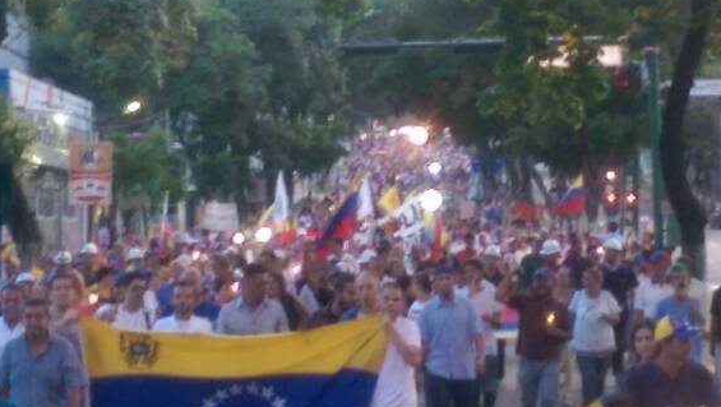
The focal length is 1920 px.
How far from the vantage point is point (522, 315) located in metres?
17.0

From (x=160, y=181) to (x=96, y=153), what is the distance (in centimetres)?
1447

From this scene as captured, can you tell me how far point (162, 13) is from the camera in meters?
27.6

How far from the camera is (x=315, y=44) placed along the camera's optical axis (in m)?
57.0

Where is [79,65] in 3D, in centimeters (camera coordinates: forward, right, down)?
(5120, -742, -365)

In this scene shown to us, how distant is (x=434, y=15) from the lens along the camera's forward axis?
4197 centimetres

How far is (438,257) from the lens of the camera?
25.5 m

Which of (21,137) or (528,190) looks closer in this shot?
(21,137)

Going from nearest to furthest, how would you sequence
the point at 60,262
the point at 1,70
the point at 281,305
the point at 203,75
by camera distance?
1. the point at 281,305
2. the point at 60,262
3. the point at 1,70
4. the point at 203,75

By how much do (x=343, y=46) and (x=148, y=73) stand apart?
6.82 meters

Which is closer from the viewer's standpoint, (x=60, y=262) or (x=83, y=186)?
(x=60, y=262)

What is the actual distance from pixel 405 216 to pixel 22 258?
714 centimetres

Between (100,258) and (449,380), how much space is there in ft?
34.0

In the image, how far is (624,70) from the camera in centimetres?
2816

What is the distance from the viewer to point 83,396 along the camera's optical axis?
12.1 meters

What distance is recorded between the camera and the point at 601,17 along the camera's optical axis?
25.0 m

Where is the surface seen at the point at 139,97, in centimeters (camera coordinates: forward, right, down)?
(4706, -537, -258)

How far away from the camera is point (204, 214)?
1846 inches

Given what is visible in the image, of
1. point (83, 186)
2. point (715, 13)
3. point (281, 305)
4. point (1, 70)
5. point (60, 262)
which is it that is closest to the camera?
point (281, 305)

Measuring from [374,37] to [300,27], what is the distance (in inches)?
523

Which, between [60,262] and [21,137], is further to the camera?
[21,137]

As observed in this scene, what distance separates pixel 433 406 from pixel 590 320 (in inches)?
120

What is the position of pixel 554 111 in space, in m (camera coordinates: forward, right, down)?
(26.87, 2.72, -1.29)
